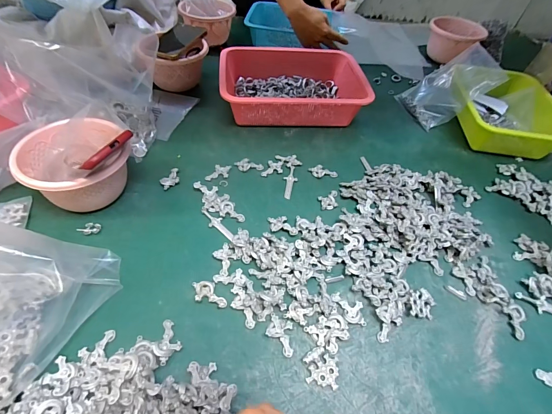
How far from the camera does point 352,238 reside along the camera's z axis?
1.524 ft

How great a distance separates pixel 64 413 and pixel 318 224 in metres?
0.37

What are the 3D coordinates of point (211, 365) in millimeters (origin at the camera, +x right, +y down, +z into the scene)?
(-71, 174, 341)

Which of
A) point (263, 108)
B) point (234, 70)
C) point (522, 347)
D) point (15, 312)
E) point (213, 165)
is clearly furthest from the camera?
point (234, 70)

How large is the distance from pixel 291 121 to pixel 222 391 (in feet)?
1.68

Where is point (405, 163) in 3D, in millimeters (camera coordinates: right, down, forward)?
(251, -86, 624)

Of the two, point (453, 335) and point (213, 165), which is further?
point (213, 165)

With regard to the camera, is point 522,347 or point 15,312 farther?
point 522,347

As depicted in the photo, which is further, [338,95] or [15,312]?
[338,95]

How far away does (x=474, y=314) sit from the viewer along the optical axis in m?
0.42

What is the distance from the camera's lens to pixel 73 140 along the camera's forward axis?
0.47m

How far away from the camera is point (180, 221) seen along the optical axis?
1.567ft

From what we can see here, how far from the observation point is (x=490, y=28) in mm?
942

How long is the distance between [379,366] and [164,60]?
64.1 centimetres

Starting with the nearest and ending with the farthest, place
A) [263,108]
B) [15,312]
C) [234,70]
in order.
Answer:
[15,312] → [263,108] → [234,70]

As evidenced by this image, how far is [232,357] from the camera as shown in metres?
0.36

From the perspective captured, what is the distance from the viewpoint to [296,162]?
58.5 cm

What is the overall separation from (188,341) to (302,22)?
755 millimetres

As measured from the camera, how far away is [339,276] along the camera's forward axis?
0.44m

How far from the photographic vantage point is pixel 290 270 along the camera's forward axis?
0.42 metres

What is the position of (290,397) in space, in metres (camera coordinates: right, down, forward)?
(0.014, 0.203, 0.334)

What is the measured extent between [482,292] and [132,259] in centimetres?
48.1

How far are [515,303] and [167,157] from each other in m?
0.58
